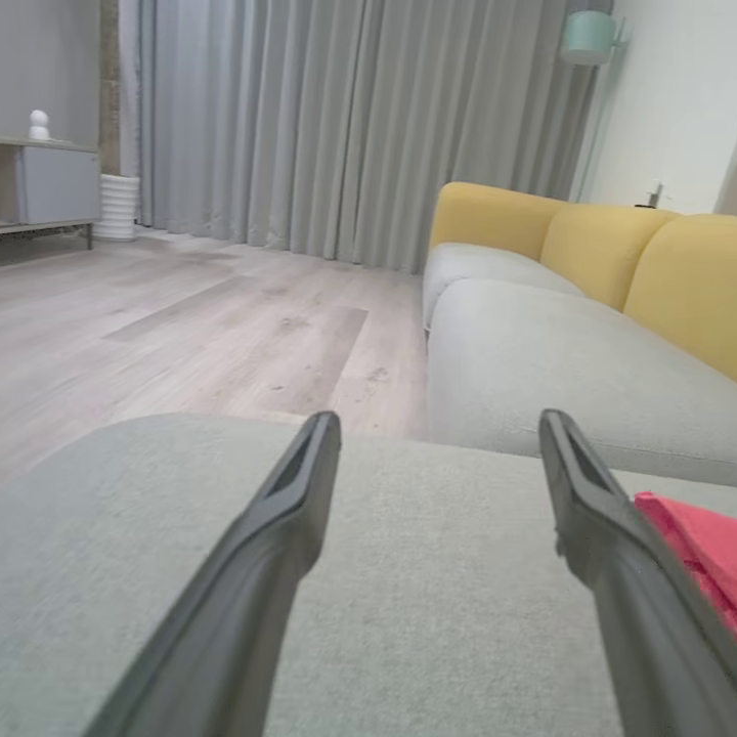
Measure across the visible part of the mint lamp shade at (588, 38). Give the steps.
Real size ≈ 26.9 cm
Edges: (564, 34), (613, 42)
Size in the image = √((613 − 564)² + (42 − 34)²) = 50 px
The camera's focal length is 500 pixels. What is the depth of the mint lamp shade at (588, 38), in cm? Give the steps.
Depth = focal length × real size ÷ size in the image = 500 × 26.9 ÷ 50 = 269.0 cm
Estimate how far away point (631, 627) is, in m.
0.065
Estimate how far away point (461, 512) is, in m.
0.341
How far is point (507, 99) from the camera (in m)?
3.289
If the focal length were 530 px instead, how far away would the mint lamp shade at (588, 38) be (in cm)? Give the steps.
Depth = focal length × real size ÷ size in the image = 530 × 26.9 ÷ 50 = 285.1 cm
